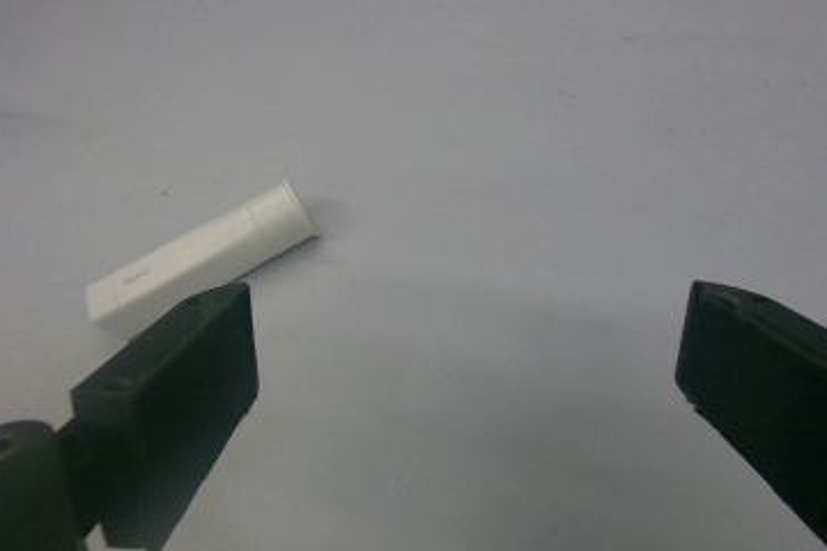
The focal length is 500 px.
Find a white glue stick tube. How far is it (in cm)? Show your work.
Position in the image: (267, 226)
Opposite edges: (92, 321), (303, 209)
Apparent size = √((303 − 92)² + (321 − 209)²) = 239 px
Real size ≈ 8.6 cm
Distance = focal length × real size / apparent size = 500 × 8.6 / 239 = 18.0 cm
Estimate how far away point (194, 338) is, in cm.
7.5
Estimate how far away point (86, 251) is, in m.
0.227
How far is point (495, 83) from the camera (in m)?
0.243
